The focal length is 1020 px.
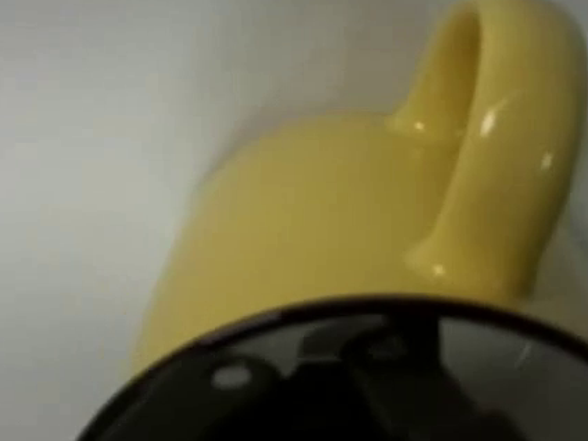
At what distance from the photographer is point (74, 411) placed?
24.0 centimetres

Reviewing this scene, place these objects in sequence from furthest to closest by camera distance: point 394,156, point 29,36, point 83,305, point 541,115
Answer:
point 83,305 → point 29,36 → point 394,156 → point 541,115

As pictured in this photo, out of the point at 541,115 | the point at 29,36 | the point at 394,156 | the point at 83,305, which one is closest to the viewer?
the point at 541,115

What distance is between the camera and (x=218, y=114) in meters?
0.204

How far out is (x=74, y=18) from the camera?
0.196 metres

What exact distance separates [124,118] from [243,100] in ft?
0.079

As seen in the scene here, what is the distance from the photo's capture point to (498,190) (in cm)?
13.1

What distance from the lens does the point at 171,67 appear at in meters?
0.200

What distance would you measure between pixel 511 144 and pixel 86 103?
0.334ft

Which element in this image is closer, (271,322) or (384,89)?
(271,322)

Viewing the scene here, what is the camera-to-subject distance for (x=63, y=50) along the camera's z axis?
0.199 metres

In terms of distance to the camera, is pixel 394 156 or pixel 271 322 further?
pixel 394 156

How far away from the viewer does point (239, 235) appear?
0.162m

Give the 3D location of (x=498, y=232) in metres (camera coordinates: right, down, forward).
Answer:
(0.027, 0.002, 0.132)

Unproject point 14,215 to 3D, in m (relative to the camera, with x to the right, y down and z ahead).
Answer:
(-0.057, -0.001, 0.217)

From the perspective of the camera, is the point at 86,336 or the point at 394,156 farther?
the point at 86,336

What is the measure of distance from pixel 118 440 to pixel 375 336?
36 mm

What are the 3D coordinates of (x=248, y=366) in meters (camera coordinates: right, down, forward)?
(-0.005, 0.017, 0.121)

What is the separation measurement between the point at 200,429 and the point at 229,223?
0.063m

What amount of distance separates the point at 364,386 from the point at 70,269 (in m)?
0.118

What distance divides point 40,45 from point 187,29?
28 mm

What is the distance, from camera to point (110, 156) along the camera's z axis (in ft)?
0.686

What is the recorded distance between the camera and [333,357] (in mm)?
132
